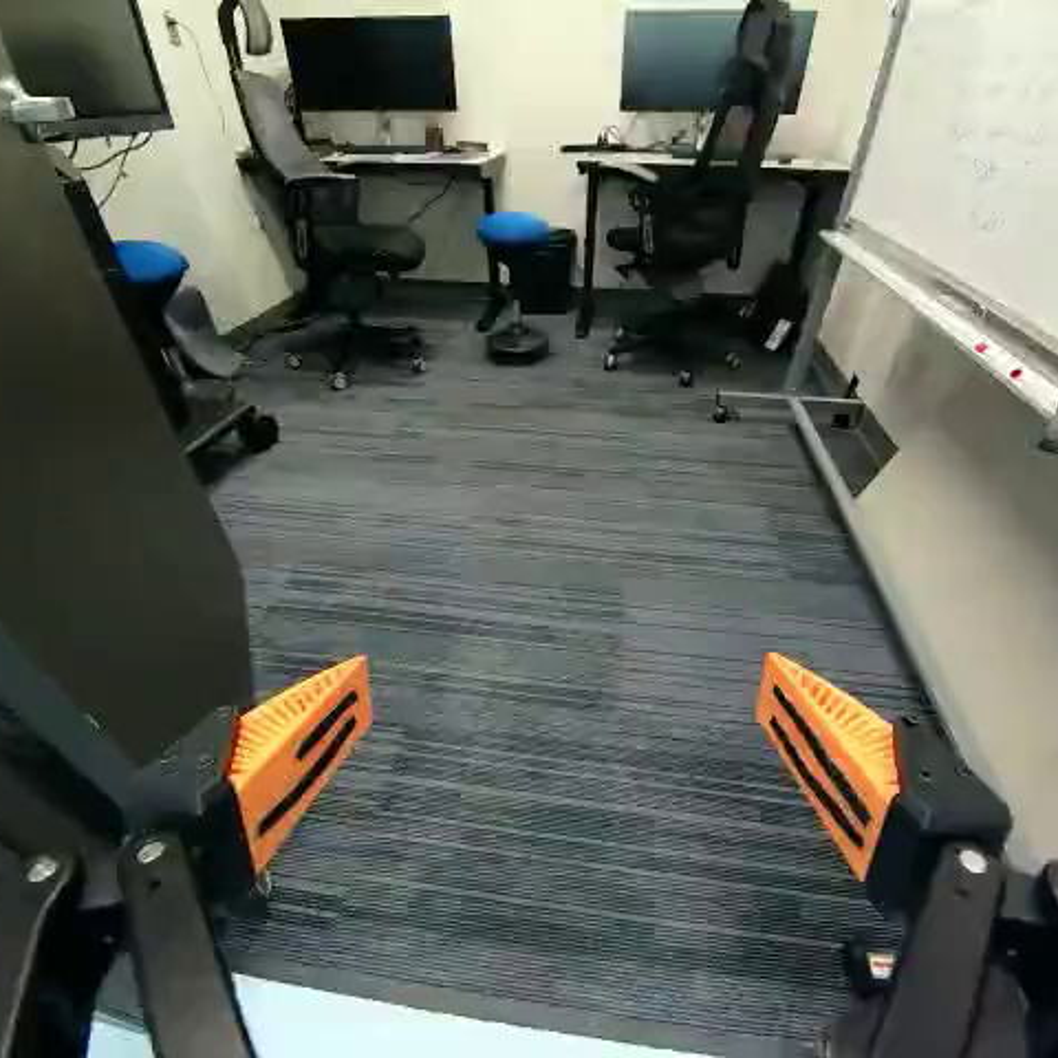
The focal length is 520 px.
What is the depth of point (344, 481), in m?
1.75
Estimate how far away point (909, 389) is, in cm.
168.9
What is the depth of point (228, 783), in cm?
11.8
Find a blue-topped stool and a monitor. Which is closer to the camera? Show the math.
Blue-topped stool: at (510, 232), depth ≈ 214.9 cm
Monitor: at (351, 65), depth ≈ 239.4 cm
Compare the depths: 214.9 < 239.4
Closer to the camera: blue-topped stool
